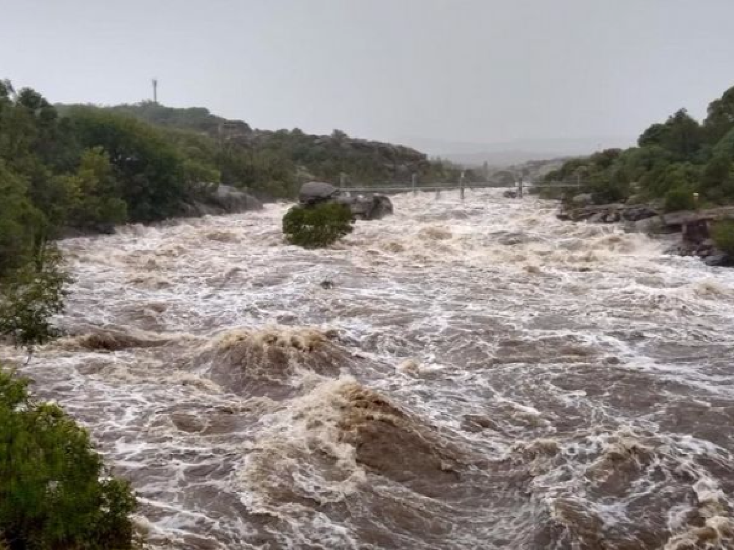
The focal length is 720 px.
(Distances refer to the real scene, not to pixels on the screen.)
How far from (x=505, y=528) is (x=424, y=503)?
992mm

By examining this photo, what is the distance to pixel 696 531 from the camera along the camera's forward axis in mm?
7562

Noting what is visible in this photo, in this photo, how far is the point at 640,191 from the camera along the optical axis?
1323 inches

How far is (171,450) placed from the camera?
9375 mm

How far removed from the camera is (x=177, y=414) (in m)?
10.5

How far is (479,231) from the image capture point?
31.1 meters

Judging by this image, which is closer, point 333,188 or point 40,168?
point 40,168

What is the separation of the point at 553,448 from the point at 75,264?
57.5 ft

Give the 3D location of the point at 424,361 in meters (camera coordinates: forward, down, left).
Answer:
(13.61, 1.63, -1.10)

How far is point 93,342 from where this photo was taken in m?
13.7

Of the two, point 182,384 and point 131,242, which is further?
point 131,242

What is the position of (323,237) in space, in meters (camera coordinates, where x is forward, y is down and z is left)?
(27.23, -1.42, 1.64)

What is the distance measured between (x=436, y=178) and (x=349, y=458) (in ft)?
180

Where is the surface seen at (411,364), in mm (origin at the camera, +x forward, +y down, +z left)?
(13109, 1630, -806)

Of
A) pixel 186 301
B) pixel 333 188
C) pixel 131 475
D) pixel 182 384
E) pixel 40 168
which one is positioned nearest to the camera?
pixel 131 475

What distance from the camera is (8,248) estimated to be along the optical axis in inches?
674

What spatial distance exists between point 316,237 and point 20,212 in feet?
36.1

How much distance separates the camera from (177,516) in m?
7.79

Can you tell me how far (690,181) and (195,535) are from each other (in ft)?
96.3

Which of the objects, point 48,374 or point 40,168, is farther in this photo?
point 40,168

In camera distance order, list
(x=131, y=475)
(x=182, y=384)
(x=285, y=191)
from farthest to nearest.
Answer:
1. (x=285, y=191)
2. (x=182, y=384)
3. (x=131, y=475)

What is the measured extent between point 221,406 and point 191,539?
368 cm

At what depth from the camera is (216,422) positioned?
33.9 ft
